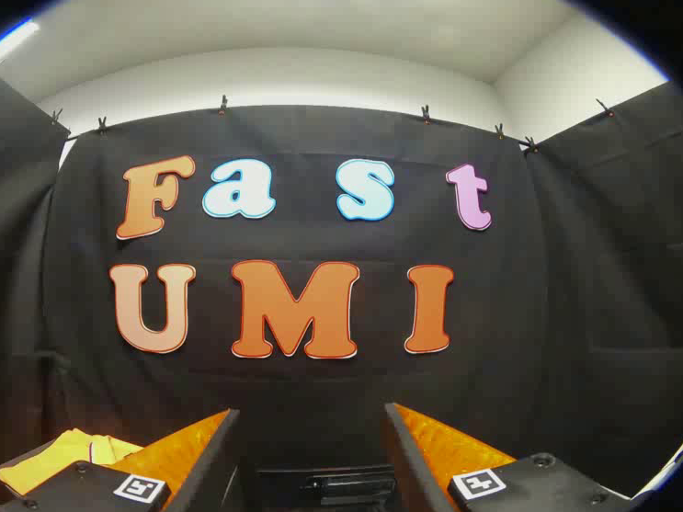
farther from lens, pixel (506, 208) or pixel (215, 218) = Pixel (506, 208)
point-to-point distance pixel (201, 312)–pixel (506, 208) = 115.5 cm
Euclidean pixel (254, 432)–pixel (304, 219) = 79.1 cm
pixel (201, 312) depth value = 81.1 cm
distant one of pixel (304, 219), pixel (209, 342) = Pixel (304, 219)
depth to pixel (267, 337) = 82.6 cm
